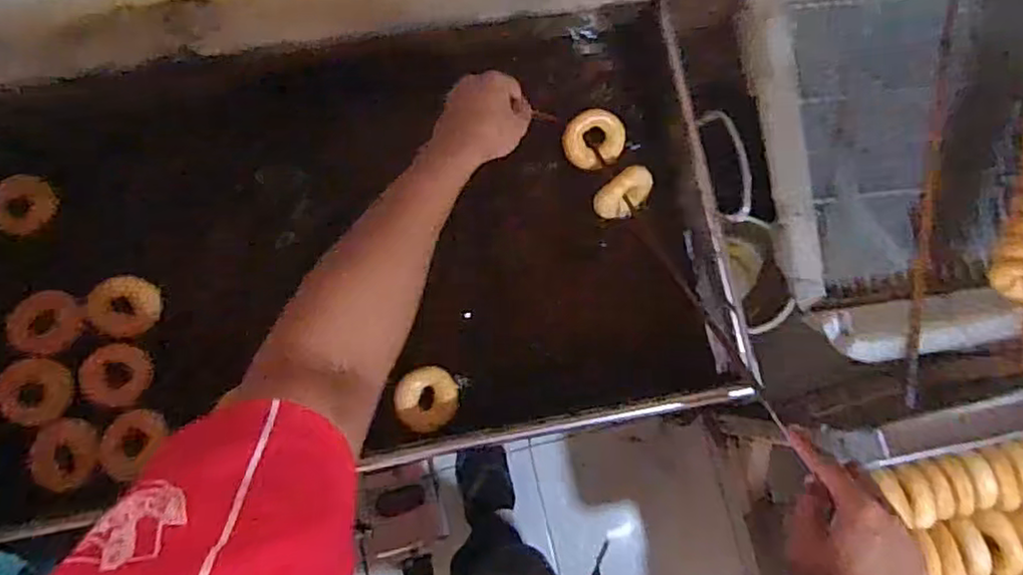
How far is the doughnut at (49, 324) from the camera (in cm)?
72.1
